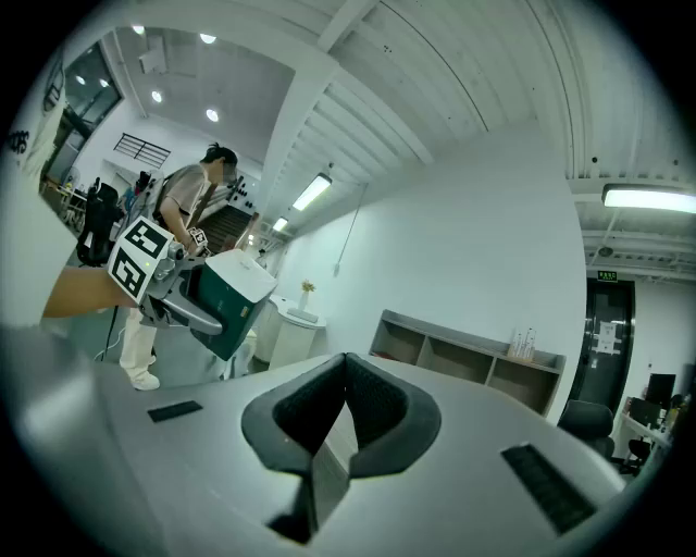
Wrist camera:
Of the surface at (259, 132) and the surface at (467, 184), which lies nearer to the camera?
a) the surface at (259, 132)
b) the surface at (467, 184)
b
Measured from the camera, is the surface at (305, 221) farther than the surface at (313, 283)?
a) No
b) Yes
b
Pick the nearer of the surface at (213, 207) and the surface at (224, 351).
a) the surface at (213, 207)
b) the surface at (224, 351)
b
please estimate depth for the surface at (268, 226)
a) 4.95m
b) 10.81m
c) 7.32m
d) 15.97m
a
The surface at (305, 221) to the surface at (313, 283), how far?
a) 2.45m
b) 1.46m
a
